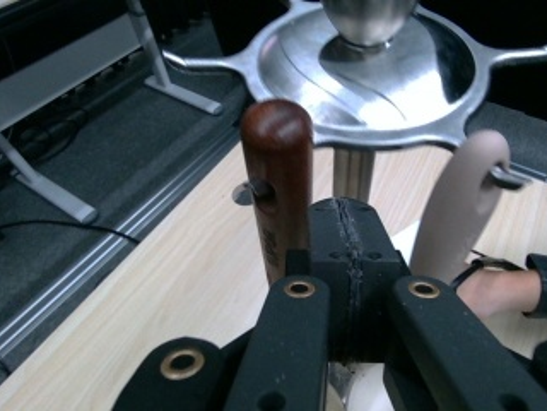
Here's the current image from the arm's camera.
How far back from the lens is point column 115, row 259? (in meters) Number only. 1.40
depth from camera for point column 88, row 254
(in meters) Number only. 1.43
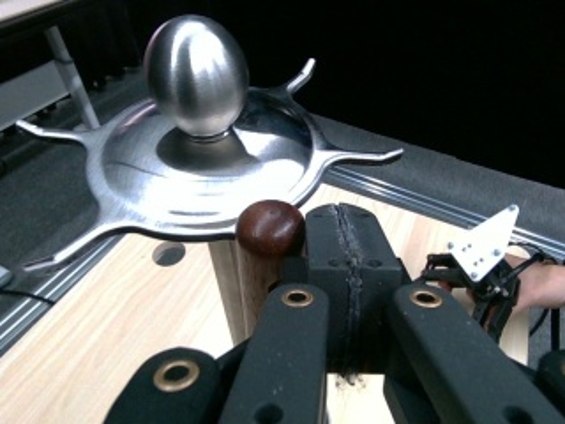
How far back from the lens is point column 341, row 287? (in meters) Number only. 0.08
depth from camera for point column 20, row 218
(in meters) Number only. 1.61
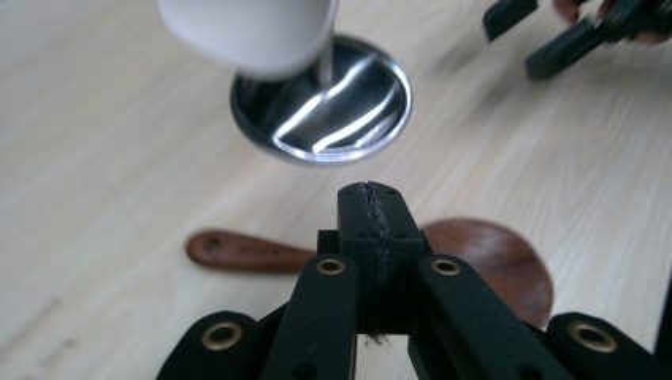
How far back from the lens is point column 192, row 160? (in meters) Number only. 0.25
depth from camera for point column 165, row 249
(in meters) Number only. 0.21
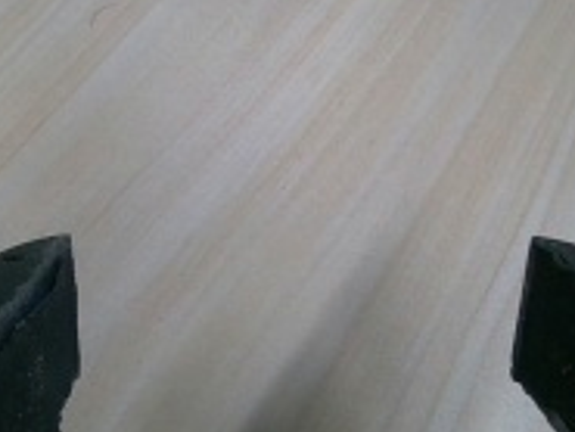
How far back from the lens is point column 318, row 35? (in meters) Number only. 0.17
depth from camera for point column 548, row 97
(in meters) Number only. 0.18
